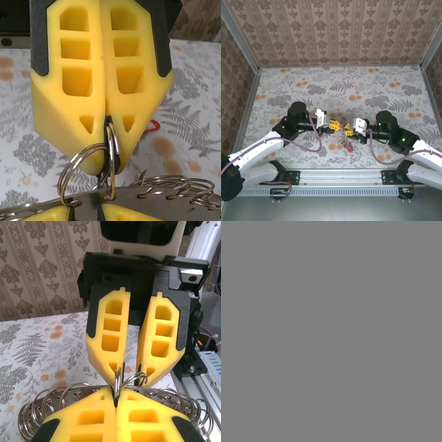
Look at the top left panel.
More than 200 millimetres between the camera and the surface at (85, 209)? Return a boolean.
False
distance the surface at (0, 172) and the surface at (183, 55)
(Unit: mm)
Around 528 millimetres.
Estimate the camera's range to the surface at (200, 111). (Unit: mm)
Around 549 millimetres.
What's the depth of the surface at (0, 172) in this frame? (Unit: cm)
Around 34.5 centimetres.
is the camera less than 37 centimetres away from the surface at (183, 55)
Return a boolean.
False
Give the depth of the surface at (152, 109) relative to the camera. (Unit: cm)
Around 9.6 centimetres.
